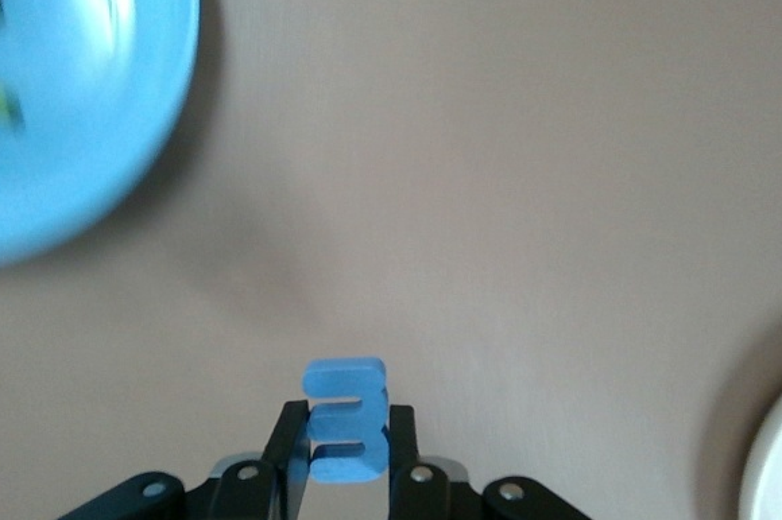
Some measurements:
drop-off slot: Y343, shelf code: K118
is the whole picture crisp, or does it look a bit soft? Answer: it looks a bit soft and blurry, especially toward the top left.
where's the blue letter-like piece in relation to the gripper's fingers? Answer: it's between the two black gripper fingers.
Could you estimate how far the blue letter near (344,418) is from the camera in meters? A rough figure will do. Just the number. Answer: 0.15
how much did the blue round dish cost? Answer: can't tell from the photo
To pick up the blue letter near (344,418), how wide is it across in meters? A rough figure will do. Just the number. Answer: 0.02
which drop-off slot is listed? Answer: it's Y343
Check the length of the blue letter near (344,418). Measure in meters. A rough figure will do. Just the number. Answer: 0.04
